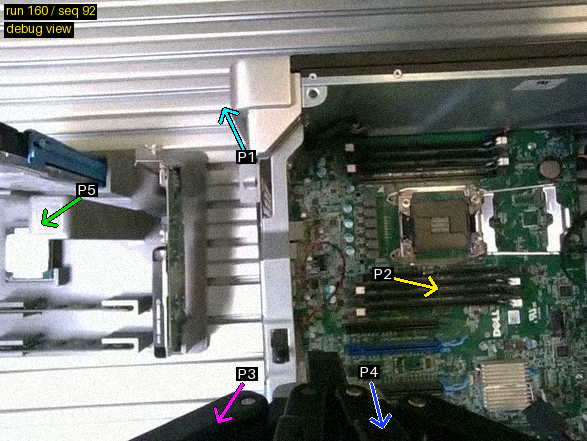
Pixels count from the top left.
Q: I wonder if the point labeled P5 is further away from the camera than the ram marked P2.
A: No.
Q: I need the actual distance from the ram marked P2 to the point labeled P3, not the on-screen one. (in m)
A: Around 0.308 meters.
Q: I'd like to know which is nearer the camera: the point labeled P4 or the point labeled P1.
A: The closer one is the point labeled P4.
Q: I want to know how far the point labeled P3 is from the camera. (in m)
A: About 0.092 meters from the camera.
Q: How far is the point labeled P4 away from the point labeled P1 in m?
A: My estimate is 0.358 meters.
